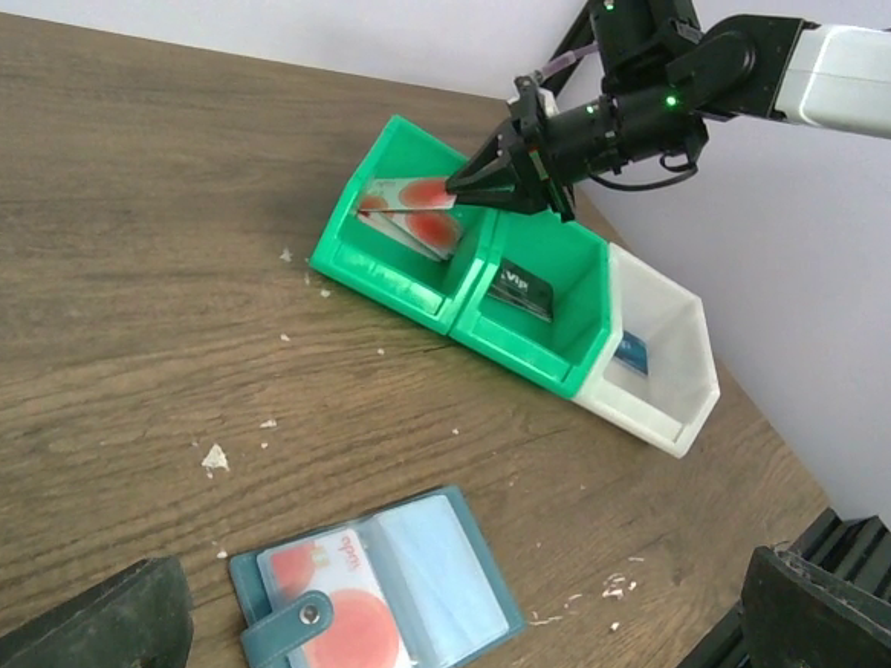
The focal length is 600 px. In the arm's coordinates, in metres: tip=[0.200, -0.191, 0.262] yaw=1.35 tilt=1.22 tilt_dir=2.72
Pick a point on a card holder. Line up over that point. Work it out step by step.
Card holder: pixel (367, 607)
Spot straight below the gripper: below the picture
Error right in the picture ≈ 0.066 m
Error up in the picture ≈ 0.089 m
Picture right, in the arm's axes = (cos(yaw), sin(yaw)) = (cos(1.35), sin(1.35)) = (0.219, 0.976)
Picture up, in the arm's axes = (-sin(yaw), cos(yaw)) = (-0.976, 0.219)
Move = error right × picture right + error up × picture up = 0.066 × (0.219, 0.976) + 0.089 × (-0.976, 0.219) = (-0.072, 0.084) m
New position = tip + move = (0.200, -0.191) + (-0.072, 0.084) = (0.128, -0.107) m
Length of the move = √((-0.072)² + 0.084²) = 0.111 m
Lined up to begin with (within 0.02 m)? 0.111 ≥ 0.02, so no
